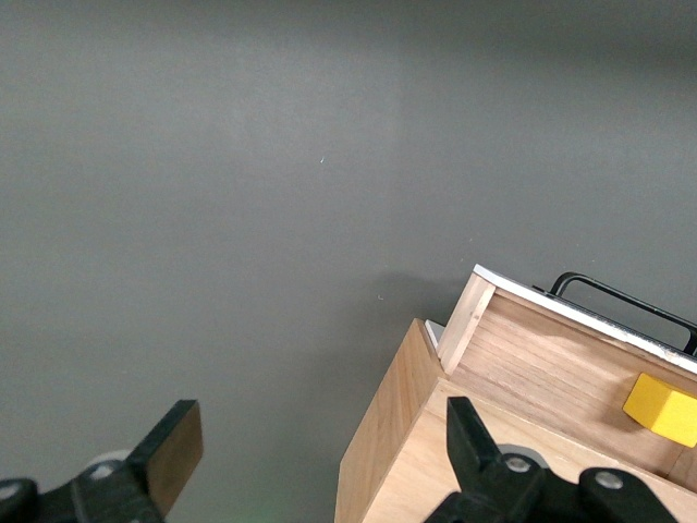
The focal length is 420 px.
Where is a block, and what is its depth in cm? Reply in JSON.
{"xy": [663, 409], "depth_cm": 42.9}
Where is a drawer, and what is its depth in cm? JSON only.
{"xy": [565, 350], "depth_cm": 47.0}
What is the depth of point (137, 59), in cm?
55.5
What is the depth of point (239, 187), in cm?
57.9
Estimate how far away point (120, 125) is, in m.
0.571
